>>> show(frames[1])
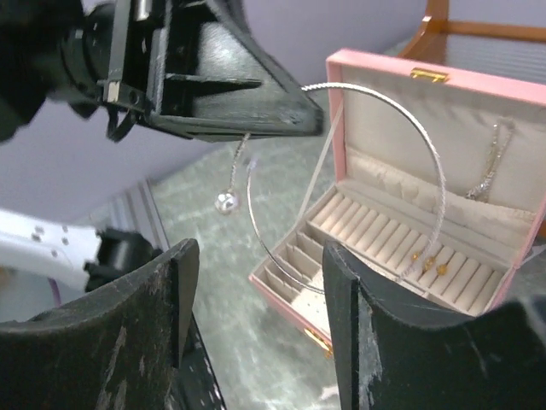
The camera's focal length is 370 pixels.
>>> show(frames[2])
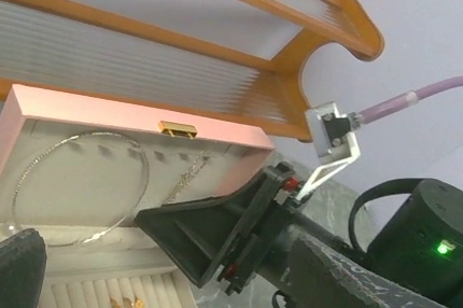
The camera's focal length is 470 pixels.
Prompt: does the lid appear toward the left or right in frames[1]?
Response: right

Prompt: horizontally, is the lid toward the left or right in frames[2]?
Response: left

